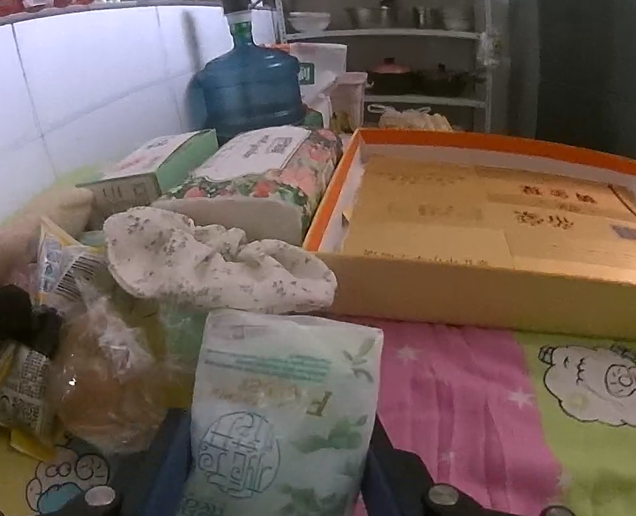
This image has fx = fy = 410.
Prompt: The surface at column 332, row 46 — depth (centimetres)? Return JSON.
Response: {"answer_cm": 124}

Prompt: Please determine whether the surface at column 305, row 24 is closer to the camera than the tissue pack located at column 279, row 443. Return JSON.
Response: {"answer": false}

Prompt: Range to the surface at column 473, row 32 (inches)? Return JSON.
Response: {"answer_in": 72}

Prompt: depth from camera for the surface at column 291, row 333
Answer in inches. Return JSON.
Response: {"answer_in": 4}

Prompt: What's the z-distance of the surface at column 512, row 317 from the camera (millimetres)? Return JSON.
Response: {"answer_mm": 175}

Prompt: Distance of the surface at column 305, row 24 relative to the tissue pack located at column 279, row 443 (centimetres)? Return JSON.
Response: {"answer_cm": 204}

